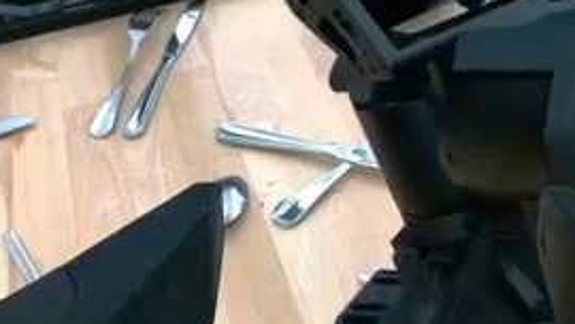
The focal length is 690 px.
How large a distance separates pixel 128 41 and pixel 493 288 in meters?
0.543

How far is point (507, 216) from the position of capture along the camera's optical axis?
255 millimetres

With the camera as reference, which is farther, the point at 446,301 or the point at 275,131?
the point at 275,131

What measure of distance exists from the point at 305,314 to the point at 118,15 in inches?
16.20

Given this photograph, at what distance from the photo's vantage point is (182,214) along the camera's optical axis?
0.091m

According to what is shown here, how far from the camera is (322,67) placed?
0.660 m

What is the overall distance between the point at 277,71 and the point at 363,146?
132 millimetres

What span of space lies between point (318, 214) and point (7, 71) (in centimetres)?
36.1

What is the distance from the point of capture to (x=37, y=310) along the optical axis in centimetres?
6.6

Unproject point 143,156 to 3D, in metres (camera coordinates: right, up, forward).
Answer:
(-0.122, 0.006, 0.602)

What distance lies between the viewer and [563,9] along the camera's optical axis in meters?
0.188

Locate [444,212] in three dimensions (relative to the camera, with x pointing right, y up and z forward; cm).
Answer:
(6.0, -1.9, 26.4)

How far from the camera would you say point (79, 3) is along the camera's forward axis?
73.0cm

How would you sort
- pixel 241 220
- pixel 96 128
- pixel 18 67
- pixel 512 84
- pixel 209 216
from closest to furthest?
pixel 209 216
pixel 512 84
pixel 241 220
pixel 96 128
pixel 18 67

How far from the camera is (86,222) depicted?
0.559 meters

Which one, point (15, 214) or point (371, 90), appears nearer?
point (371, 90)

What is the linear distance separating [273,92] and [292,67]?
3.9cm

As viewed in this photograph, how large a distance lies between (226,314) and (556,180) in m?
0.346

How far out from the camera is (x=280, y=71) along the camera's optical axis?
2.168 ft

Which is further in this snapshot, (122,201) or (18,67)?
(18,67)

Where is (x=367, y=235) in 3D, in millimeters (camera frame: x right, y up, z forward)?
(61, -54, 528)

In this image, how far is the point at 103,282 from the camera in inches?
2.80

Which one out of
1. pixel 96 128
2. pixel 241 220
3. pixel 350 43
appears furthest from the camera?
pixel 96 128
